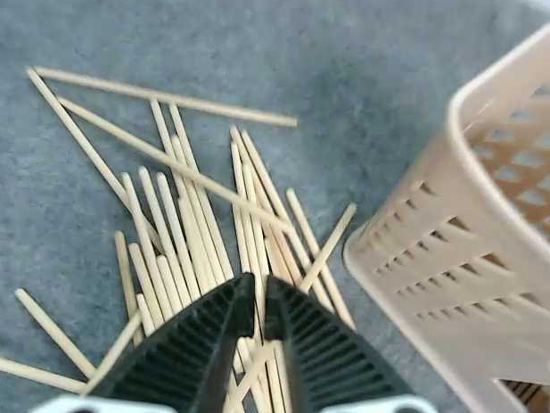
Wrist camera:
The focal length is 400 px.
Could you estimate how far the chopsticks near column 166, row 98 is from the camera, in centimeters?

Its depth is about 28.8 cm.

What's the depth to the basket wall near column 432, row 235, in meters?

Approximately 0.150 m.

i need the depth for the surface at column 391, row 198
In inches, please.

It's about 6.6 in away.

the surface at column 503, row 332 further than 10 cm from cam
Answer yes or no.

yes

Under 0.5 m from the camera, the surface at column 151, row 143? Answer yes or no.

yes

